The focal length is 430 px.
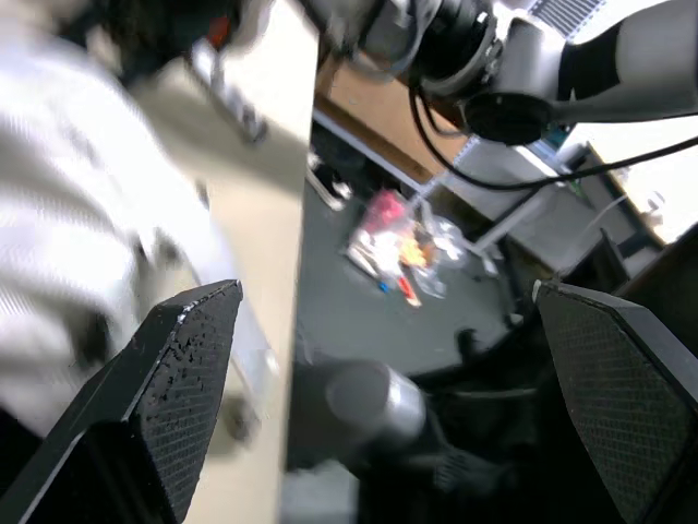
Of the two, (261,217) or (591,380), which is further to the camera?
(261,217)

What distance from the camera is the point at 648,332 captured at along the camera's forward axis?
7.1 centimetres

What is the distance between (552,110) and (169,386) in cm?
33.2

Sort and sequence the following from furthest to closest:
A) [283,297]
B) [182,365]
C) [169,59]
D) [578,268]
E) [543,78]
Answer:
[578,268] > [543,78] > [283,297] > [169,59] > [182,365]

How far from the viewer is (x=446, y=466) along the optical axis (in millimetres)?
317

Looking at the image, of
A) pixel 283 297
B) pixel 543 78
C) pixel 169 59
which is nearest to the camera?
pixel 169 59

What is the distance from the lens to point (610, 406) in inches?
2.95

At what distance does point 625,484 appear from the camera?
7.1 centimetres

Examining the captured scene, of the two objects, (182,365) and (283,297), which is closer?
(182,365)

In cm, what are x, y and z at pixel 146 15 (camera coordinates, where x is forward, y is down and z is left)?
(16.0, -9.3, 7.7)

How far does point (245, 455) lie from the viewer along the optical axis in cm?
16.2

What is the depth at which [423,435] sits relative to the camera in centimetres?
36.9

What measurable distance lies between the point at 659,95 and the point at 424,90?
0.155m

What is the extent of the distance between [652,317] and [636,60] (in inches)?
10.77

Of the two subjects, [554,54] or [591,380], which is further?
[554,54]

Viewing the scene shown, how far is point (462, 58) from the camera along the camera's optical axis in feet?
0.961

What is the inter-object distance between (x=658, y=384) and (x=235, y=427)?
0.145 meters

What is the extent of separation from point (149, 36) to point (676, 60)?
11.53 inches

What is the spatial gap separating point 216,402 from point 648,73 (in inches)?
12.57

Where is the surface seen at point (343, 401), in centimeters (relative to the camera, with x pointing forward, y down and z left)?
(36.4, 11.9, 0.7)

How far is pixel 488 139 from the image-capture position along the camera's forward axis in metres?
0.357

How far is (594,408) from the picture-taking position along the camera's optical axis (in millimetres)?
80

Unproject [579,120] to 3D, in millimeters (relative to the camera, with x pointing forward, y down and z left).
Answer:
(313, -104, -169)
